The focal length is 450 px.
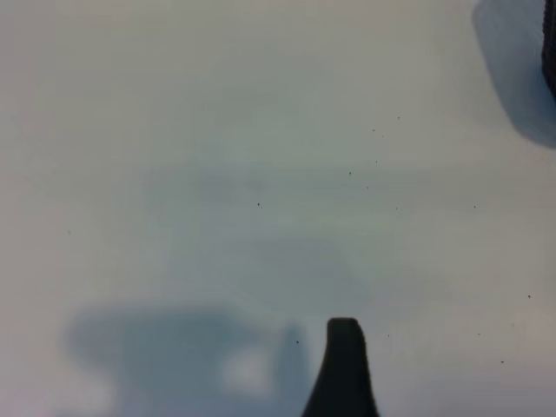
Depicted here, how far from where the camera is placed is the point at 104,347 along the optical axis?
0.23 m

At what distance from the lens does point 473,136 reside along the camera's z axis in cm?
30.7

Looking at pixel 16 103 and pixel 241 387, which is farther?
pixel 16 103

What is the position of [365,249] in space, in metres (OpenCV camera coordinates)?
(0.048, 0.031, 0.262)

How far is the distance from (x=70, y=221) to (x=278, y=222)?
0.12 m

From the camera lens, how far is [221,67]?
33.9 cm

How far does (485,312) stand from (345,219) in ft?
0.30

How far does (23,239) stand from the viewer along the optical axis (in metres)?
0.26

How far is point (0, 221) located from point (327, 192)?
0.649ft

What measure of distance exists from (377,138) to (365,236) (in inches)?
2.99

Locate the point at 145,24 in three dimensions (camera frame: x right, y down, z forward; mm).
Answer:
(-110, -138, 362)

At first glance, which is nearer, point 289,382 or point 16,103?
point 289,382

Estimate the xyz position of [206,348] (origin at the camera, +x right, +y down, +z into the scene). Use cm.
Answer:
(-4.0, 7.8, 23.2)

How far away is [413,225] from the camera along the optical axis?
271mm

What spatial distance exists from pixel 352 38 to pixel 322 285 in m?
0.21

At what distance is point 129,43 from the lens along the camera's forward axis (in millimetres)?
350

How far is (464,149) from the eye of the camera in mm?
301

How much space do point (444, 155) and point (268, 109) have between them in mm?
124

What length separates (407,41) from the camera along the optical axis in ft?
1.17

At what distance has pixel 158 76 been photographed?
332 mm

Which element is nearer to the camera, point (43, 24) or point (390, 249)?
point (390, 249)
